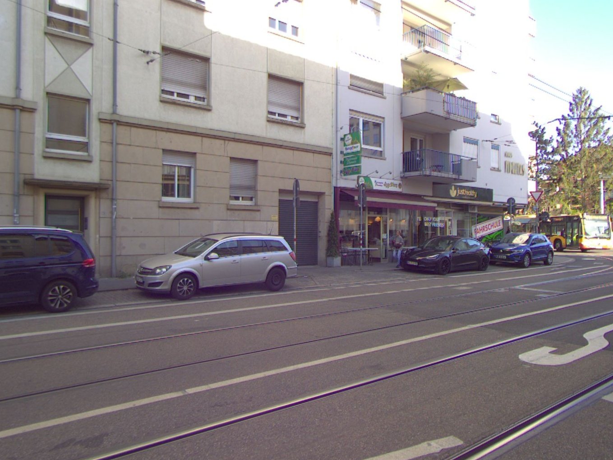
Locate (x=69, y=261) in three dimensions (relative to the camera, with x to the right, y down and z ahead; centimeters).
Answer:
(-479, 60, 883)

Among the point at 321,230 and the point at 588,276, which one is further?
the point at 321,230

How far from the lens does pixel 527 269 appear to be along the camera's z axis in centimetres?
1759

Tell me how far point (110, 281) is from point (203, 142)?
5647mm

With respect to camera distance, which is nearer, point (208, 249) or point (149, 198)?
point (208, 249)

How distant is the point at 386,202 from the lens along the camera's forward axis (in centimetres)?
1989

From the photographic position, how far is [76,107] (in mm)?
16576

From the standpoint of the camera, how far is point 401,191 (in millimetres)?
21929

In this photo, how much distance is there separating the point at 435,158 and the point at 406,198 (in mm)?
5303

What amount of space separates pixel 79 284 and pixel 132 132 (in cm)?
601

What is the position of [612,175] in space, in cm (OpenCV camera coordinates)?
(4422, -755, 6567)

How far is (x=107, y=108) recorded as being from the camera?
42.8ft

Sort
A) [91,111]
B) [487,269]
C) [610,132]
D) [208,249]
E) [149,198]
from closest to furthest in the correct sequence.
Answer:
[208,249] < [91,111] < [149,198] < [487,269] < [610,132]

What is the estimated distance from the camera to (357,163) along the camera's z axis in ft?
60.3

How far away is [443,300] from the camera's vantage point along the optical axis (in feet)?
30.8

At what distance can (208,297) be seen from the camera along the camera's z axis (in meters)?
10.1

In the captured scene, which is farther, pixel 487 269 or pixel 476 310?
pixel 487 269

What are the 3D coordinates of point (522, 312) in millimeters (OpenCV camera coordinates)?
(3799, 1393, 7998)

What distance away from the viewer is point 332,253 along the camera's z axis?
1826 centimetres

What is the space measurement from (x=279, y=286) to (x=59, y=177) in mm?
6665

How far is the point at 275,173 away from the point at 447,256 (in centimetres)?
737

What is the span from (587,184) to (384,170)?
5220 cm

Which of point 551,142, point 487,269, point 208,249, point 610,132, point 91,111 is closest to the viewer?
point 208,249
